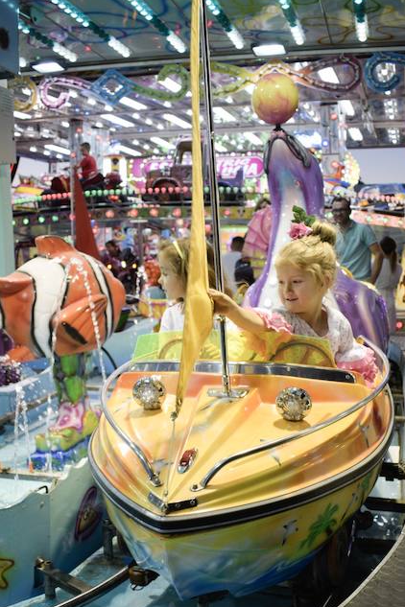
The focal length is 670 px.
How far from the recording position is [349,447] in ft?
7.30

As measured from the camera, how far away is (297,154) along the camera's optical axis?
4354 millimetres

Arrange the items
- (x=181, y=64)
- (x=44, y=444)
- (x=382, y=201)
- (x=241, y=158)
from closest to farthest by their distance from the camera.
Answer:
(x=44, y=444)
(x=181, y=64)
(x=382, y=201)
(x=241, y=158)

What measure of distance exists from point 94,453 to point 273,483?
816mm

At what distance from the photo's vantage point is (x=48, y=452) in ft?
14.8

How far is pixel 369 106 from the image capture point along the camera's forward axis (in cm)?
1455

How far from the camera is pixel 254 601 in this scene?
266cm

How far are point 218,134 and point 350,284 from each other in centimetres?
1466

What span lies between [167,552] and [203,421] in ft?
1.66

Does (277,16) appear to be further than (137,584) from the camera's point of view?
Yes

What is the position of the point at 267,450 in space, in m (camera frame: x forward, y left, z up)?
(2.05, -0.20, -0.46)

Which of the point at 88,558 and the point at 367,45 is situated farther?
the point at 367,45

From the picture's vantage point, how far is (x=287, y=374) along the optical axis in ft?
8.25

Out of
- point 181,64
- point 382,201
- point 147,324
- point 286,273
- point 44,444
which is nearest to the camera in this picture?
point 286,273

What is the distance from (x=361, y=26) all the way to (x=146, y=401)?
23.6 ft

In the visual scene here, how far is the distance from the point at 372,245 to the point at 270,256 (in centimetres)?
167

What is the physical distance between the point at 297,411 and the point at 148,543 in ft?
2.10

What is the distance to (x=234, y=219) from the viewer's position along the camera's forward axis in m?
10.4

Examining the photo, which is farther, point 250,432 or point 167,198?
point 167,198

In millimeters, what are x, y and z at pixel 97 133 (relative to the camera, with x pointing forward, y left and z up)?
(16991, 2578, 4161)

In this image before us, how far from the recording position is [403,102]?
558 inches

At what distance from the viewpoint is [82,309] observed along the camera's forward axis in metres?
4.36

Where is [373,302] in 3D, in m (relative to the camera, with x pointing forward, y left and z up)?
(4.13, -1.06, 0.01)
